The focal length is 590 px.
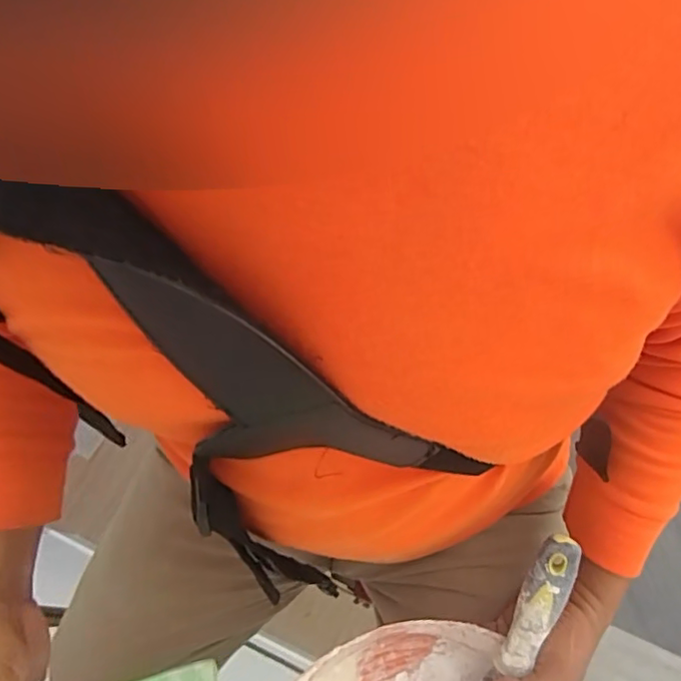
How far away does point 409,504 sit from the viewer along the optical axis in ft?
1.129

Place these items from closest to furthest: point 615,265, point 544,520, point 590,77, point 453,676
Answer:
1. point 590,77
2. point 615,265
3. point 453,676
4. point 544,520

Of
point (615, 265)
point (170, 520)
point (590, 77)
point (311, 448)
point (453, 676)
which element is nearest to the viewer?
point (590, 77)

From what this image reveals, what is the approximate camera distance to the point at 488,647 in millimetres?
412

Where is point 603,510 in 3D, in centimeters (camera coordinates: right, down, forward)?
(18.8, 12.1, 38.3)

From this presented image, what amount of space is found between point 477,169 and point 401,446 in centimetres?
14.0

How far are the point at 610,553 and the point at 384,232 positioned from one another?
31.0cm

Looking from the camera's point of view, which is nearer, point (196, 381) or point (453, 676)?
point (196, 381)

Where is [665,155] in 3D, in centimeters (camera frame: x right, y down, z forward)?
(10.5, -6.0, 18.1)

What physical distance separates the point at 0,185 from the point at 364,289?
107 millimetres

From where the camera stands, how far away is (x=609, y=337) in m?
0.221

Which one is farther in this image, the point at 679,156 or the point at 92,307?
the point at 92,307

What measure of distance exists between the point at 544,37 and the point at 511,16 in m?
0.011

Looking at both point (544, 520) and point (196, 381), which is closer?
point (196, 381)

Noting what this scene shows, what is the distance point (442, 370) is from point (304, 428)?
0.084 meters

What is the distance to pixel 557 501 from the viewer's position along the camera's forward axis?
0.499 meters

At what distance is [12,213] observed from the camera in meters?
0.199

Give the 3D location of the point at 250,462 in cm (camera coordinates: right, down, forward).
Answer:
(-4.5, 6.7, 32.5)

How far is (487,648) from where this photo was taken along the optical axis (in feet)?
1.353

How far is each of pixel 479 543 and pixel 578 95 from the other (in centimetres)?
40.3

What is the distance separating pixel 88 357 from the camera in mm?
276

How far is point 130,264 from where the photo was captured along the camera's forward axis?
7.85 inches
